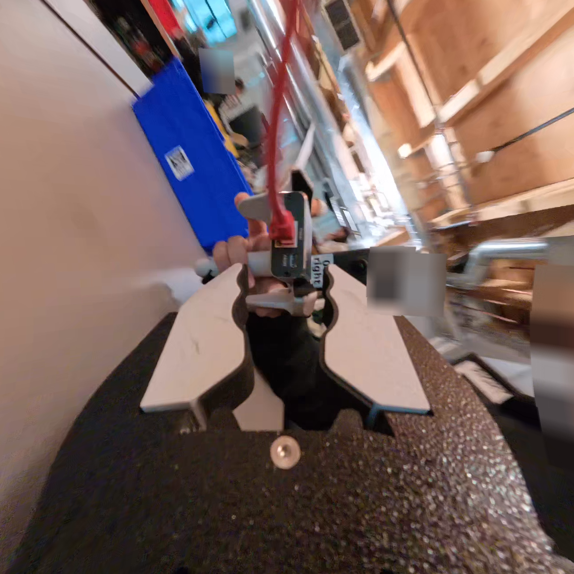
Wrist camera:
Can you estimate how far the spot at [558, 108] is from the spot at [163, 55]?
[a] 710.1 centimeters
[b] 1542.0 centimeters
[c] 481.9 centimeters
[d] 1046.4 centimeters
c

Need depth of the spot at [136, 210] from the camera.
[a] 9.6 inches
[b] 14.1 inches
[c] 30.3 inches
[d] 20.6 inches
a

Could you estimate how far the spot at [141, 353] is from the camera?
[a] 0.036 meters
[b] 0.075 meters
b

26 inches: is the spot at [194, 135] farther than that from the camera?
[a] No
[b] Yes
a

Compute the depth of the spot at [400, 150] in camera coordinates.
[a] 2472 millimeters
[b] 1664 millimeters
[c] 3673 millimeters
c

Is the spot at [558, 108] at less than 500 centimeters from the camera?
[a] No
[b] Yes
b

